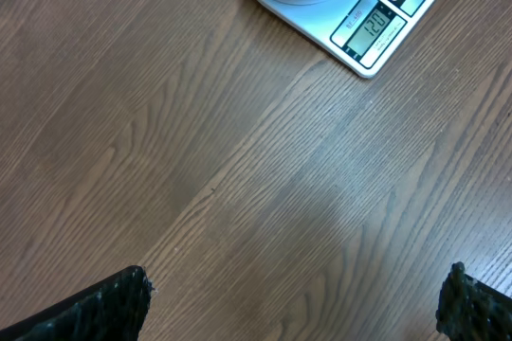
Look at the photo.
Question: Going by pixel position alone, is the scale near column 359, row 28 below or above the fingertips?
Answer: above

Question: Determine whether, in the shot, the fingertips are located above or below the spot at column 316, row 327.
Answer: above

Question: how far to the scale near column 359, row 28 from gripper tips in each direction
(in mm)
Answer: 68 mm to the right / 65 mm up / 292 mm forward

